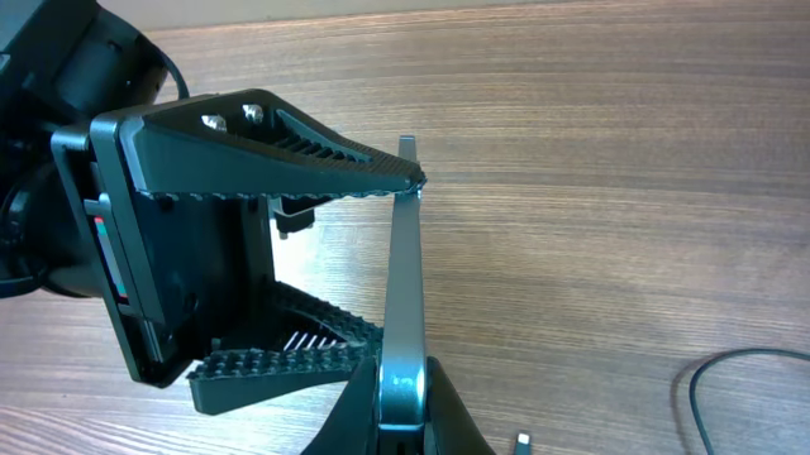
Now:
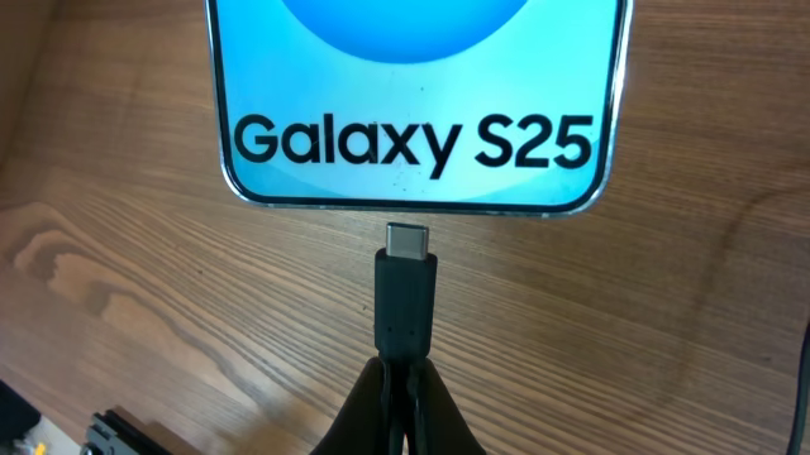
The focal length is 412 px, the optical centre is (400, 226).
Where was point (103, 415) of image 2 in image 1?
out of view
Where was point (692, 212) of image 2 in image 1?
[583, 347]
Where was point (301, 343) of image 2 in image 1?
out of view
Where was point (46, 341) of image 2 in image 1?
out of view
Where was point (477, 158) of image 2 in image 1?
out of view
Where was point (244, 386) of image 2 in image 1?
out of view
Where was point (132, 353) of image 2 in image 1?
out of view
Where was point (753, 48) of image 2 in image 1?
[589, 220]
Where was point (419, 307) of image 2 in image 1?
moved
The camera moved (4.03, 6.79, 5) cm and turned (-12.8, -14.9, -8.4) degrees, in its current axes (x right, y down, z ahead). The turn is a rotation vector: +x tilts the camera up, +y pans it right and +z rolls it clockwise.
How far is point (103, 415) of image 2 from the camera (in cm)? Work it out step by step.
Match in image 1: out of view, so can't triangulate
Depth by eye ≈ 44.7 cm
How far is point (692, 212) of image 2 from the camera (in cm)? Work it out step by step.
Match in image 1: (583, 347)
Lens distortion: small
With the camera's turn undone = (583, 347) rotated by (12.8, 14.9, 8.4) degrees = (701, 299)
Parallax in y = 299 - 212 = 87 px
Pixels from centre = 299 - 226 = 73 px
Depth = (focal length × move down - pixels from centre × move ahead) / parallax = (412 × 6.79 - 73 × 5) / 87 = (2797.48 - 365) / 87 = 2432.48 / 87 = 28.0 cm
